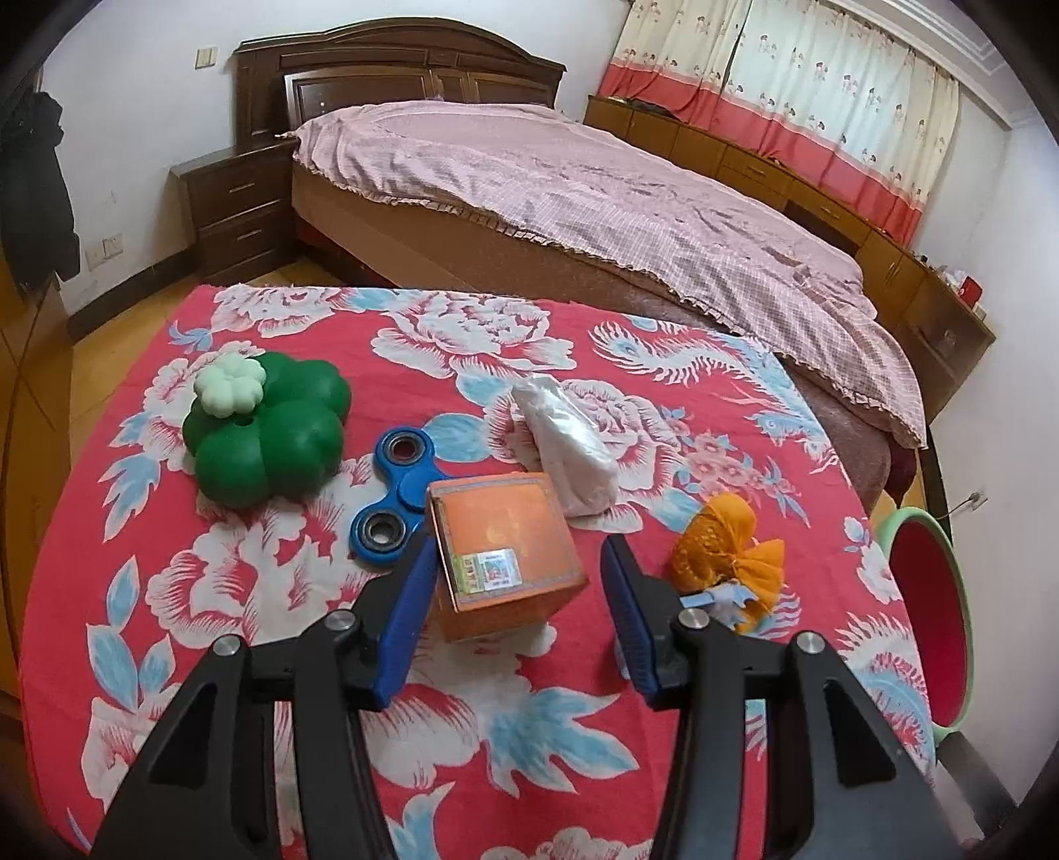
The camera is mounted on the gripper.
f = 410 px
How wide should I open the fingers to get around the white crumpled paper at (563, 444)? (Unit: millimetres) 30 millimetres
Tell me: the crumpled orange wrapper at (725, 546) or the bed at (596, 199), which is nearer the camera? the crumpled orange wrapper
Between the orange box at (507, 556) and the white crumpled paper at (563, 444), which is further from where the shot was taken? the white crumpled paper
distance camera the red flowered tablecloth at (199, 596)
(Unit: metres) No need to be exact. 0.12 metres
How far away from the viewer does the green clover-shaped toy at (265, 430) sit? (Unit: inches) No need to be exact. 6 inches
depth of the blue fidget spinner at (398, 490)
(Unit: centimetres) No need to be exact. 17 centimetres
